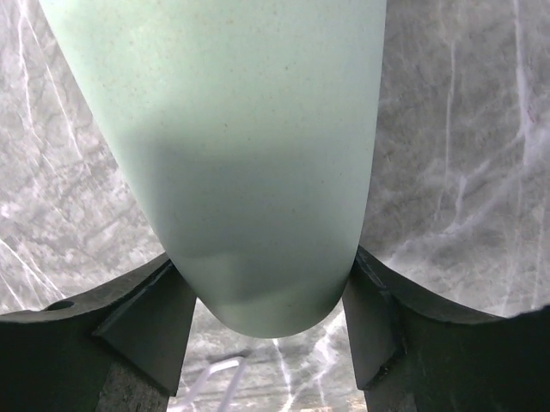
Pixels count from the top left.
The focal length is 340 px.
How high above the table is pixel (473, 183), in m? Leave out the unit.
0.000

